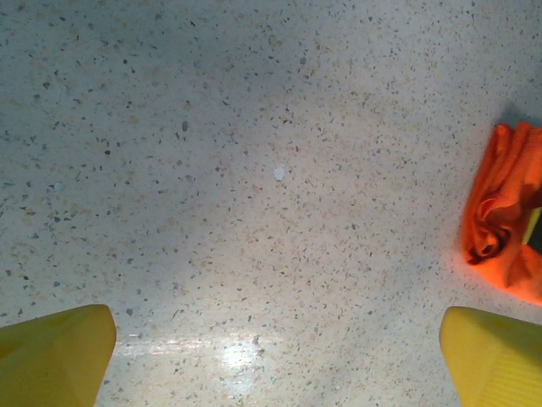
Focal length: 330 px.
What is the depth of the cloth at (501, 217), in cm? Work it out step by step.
True size ≈ 15.2 cm
Endpoints: (501, 125), (501, 290)
Size in the image = 290 − 125 = 165 px
Distance = focal length × true size ÷ size in the image = 330 × 15.2 ÷ 165 = 30.4 cm
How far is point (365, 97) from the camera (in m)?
0.229
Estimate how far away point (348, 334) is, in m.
0.252
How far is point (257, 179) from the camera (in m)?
0.201
